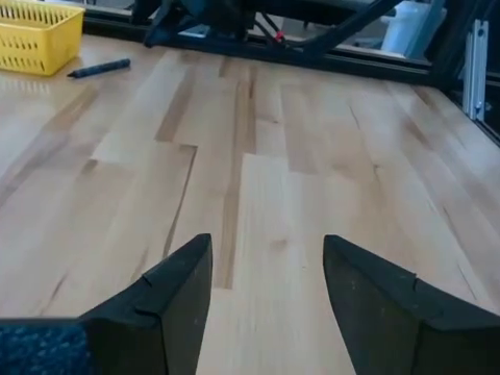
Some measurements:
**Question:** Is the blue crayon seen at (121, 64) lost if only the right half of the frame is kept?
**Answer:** yes

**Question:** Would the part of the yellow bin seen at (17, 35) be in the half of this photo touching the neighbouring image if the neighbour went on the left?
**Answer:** yes

